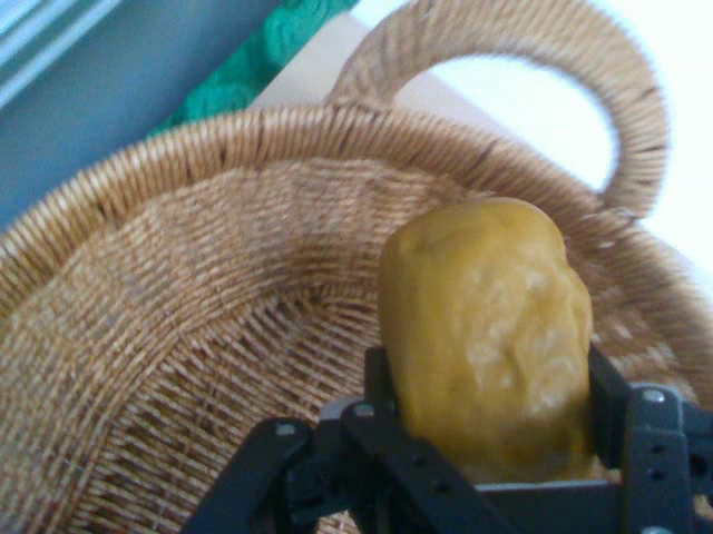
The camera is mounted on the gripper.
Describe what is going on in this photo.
A black gripper is holding a lumpy, yellowish-brown object that looks like a potato over a round wicker basket. The basket has a curved handle, and the part of its inside that can be seen looks empty. Something bright green and a blue-grey surface are in the blurry background.
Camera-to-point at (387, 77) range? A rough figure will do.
It's 208 millimetres away.
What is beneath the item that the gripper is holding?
A woven wicker basket
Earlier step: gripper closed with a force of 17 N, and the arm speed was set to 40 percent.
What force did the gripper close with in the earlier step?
The gripper closed with a force of 17 N.
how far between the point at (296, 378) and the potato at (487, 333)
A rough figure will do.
130 millimetres or so.
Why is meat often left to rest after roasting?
So it keeps more of its juices
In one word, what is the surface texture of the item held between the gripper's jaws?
Wrinkled
